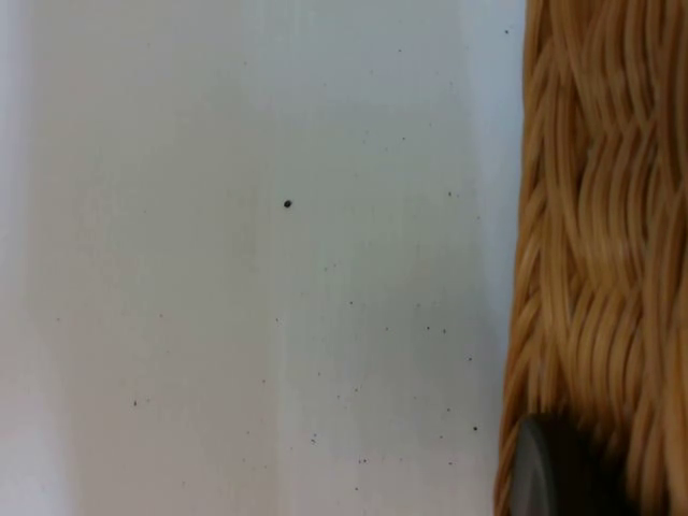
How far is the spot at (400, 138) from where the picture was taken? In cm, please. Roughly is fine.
22
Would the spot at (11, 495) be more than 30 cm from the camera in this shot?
no
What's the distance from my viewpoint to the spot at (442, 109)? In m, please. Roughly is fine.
0.23
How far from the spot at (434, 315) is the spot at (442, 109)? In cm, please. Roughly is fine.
7
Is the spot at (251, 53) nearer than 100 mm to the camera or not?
no
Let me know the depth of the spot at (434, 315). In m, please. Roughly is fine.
0.22
